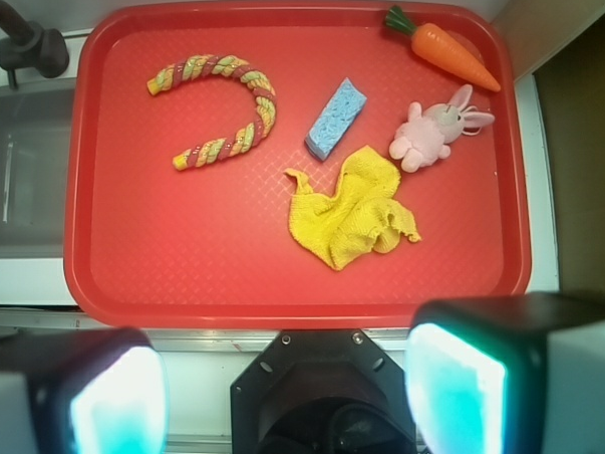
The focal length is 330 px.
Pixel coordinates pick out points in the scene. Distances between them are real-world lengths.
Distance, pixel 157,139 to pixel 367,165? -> 19.0 centimeters
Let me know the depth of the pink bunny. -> 27.4 centimeters
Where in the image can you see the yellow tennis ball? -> I don't see the yellow tennis ball anywhere in the frame.
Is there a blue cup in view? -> no
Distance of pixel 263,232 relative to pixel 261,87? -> 12.7 centimeters
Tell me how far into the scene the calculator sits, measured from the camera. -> I can't answer that: there isn't a calculator in the photo.
